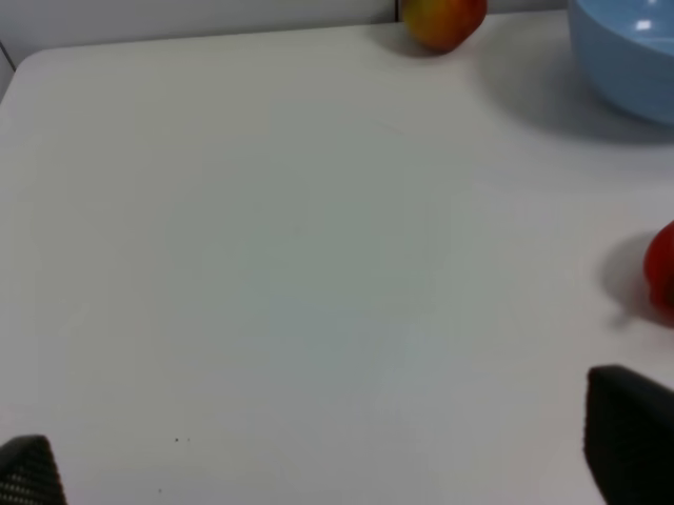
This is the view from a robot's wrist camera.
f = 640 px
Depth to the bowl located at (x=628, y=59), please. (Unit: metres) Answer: The camera is 0.453 metres from the bowl located at (x=628, y=59).
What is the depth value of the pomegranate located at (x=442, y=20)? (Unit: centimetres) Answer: It's 55.1 centimetres away.
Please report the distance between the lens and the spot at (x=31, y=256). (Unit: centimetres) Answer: I'd estimate 45.4 centimetres.
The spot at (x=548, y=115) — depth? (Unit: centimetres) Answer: 52.2 centimetres, roughly.
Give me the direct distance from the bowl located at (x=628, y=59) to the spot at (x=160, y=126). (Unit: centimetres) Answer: It's about 36.4 centimetres.
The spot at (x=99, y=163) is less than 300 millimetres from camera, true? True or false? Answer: false
